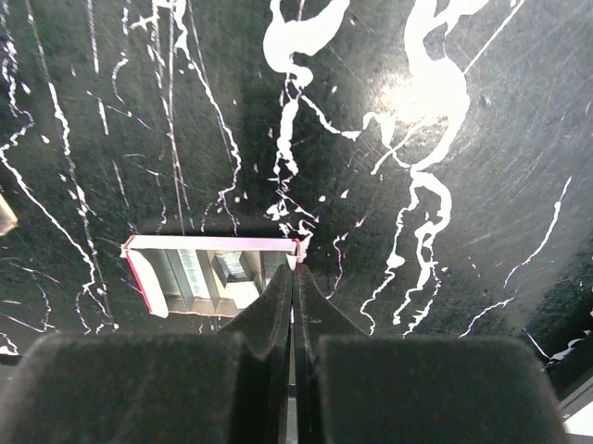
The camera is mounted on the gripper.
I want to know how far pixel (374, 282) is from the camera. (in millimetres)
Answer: About 159 millimetres from the camera.
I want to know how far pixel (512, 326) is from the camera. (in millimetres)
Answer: About 173 millimetres from the camera.
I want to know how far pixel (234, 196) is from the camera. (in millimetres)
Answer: About 136 millimetres from the camera.
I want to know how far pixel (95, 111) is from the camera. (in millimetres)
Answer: About 119 millimetres from the camera.
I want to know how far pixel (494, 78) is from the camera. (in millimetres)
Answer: About 107 millimetres from the camera.
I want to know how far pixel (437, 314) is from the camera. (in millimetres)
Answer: About 169 millimetres from the camera.
